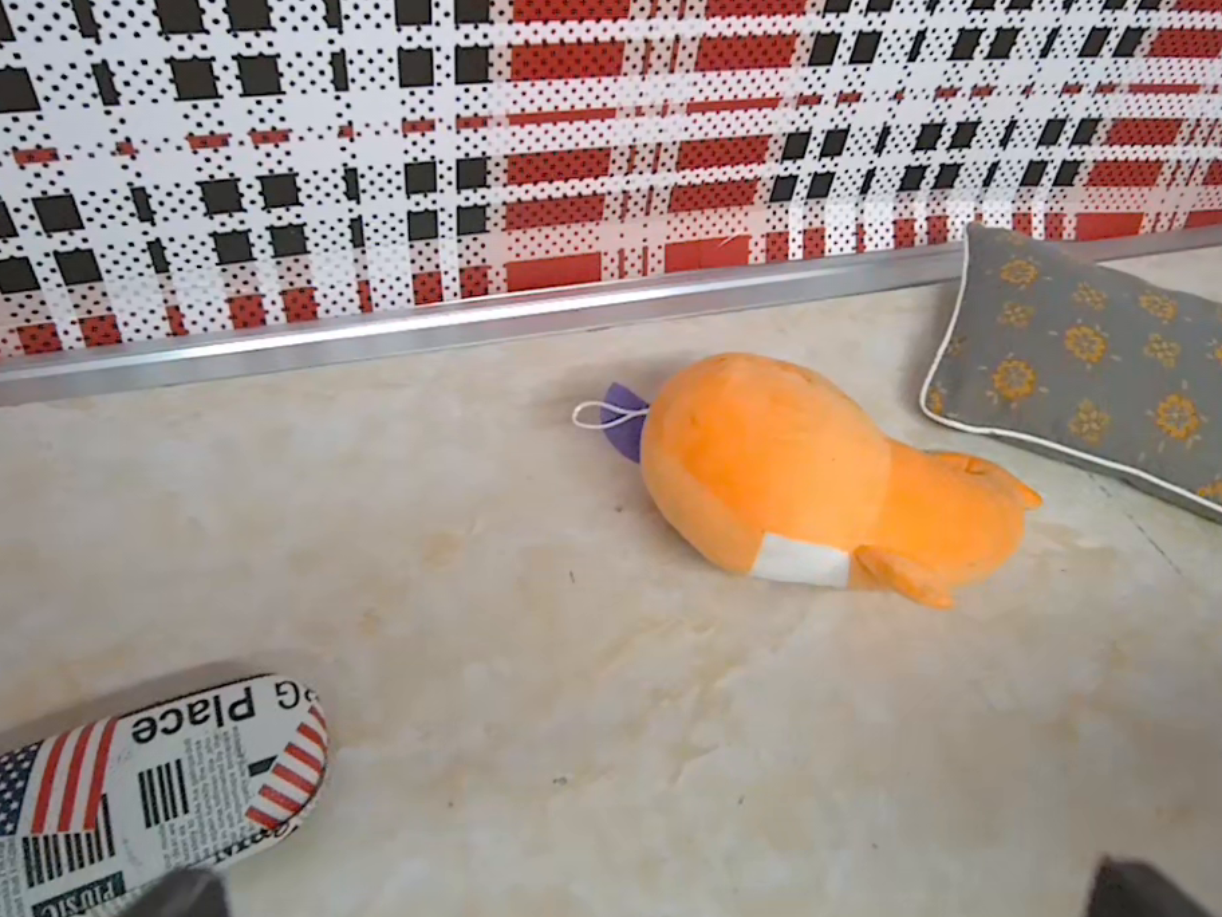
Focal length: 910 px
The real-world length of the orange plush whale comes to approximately eighteen centimetres.
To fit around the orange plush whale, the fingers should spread eight centimetres.
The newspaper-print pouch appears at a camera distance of thirty-one centimetres.
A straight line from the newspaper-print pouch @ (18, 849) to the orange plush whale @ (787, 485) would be thirty-one centimetres long.
